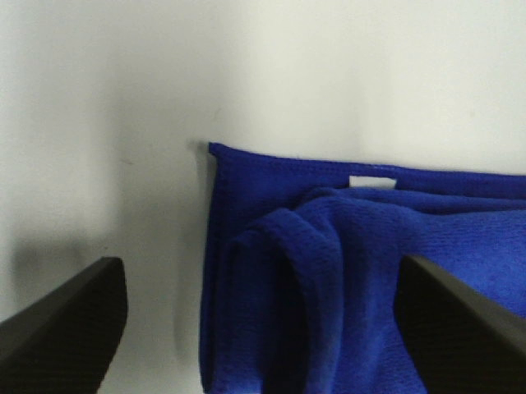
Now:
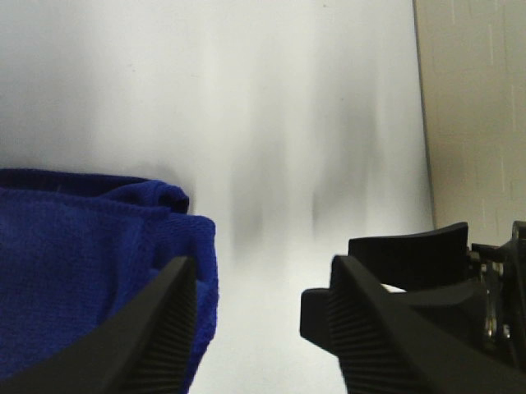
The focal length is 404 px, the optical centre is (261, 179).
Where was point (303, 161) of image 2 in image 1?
out of view
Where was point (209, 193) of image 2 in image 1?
out of view
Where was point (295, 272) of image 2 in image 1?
out of view
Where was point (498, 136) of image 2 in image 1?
out of view
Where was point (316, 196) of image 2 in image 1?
out of view
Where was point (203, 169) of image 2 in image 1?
out of view
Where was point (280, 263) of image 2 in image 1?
out of view
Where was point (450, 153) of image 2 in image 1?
out of view
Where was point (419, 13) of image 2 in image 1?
out of view
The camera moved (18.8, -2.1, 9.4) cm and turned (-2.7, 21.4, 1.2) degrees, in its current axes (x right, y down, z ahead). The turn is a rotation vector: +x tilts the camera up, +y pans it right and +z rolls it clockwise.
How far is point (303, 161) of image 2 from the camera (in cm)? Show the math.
Same point in image 1: out of view, so can't triangulate
Estimated depth ≈ 29.7 cm
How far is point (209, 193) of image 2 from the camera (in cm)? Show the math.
Same point in image 1: out of view, so can't triangulate
Estimated depth ≈ 24.3 cm
